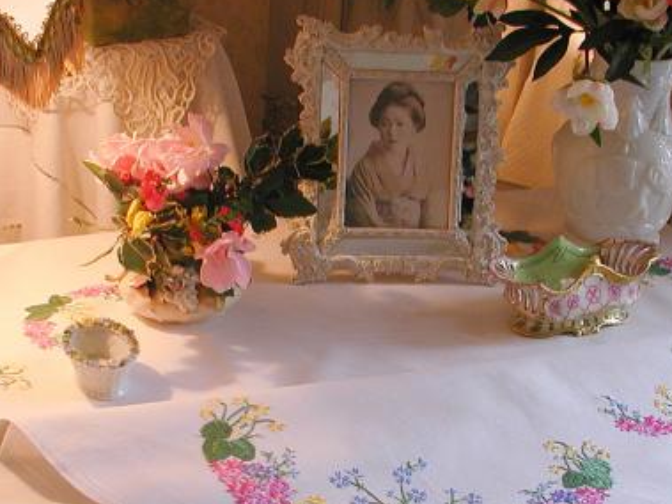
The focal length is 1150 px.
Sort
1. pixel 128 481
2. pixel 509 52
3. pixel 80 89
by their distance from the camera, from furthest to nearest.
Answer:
pixel 80 89 > pixel 509 52 > pixel 128 481

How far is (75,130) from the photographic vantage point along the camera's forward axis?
69.9 inches

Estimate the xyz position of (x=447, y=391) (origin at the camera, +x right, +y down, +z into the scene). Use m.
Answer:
(0.10, 0.13, 1.04)

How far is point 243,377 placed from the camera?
110 centimetres

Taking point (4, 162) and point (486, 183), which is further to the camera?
point (4, 162)

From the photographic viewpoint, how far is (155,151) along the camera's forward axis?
1.18 m

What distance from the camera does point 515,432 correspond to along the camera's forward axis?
1003 mm

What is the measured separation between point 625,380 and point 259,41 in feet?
4.36

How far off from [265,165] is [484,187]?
9.7 inches

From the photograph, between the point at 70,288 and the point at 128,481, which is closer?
the point at 128,481

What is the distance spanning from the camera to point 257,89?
2.26 meters

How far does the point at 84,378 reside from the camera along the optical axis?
1050mm

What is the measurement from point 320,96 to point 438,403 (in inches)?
14.8

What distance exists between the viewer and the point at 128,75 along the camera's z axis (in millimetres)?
1696

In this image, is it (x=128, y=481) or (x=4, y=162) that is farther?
(x=4, y=162)

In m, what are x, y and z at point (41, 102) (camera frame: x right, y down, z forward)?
(-0.29, -0.15, 1.14)

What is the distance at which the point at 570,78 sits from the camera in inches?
62.1

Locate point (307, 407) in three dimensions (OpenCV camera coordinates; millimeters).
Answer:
(-25, 136, 1002)

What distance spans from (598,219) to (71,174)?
86 cm

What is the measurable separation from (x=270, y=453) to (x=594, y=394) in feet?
1.06

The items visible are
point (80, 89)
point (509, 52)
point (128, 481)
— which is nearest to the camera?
point (128, 481)

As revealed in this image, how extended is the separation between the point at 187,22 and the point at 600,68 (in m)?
0.74

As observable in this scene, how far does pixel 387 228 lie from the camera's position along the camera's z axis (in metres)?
1.27
